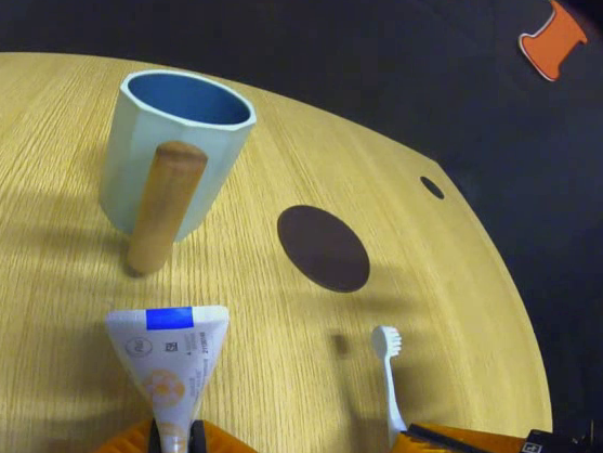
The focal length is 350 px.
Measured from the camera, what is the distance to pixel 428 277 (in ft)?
1.203

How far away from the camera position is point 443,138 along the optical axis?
1.799 feet

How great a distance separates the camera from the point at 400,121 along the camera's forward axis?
1.681ft

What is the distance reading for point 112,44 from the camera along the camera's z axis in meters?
0.317

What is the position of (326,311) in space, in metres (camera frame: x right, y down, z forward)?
(0.021, 0.069, 0.252)

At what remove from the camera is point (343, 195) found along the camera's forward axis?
1.219ft

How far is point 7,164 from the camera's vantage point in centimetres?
18.4

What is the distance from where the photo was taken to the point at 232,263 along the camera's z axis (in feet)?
0.762

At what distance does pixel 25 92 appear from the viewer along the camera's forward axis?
243 millimetres

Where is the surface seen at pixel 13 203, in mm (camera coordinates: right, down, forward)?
(-183, -26, 169)

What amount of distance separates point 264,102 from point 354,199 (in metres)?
0.182

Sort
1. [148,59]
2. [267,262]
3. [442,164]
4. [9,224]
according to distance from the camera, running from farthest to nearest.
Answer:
[442,164] > [148,59] > [267,262] > [9,224]

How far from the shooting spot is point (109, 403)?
0.130 metres

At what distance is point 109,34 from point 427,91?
0.427m

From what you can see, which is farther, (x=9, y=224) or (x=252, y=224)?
(x=252, y=224)

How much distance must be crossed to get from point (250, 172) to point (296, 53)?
0.213 meters

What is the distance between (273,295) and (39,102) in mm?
293

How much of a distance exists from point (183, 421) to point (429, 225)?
42.0cm

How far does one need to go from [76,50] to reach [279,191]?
310 mm

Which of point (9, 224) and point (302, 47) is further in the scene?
point (302, 47)

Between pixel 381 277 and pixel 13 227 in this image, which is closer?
pixel 13 227

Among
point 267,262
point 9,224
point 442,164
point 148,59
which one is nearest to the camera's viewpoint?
point 9,224

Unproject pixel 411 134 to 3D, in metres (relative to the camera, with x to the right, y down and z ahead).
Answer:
(0.193, -0.170, 0.538)
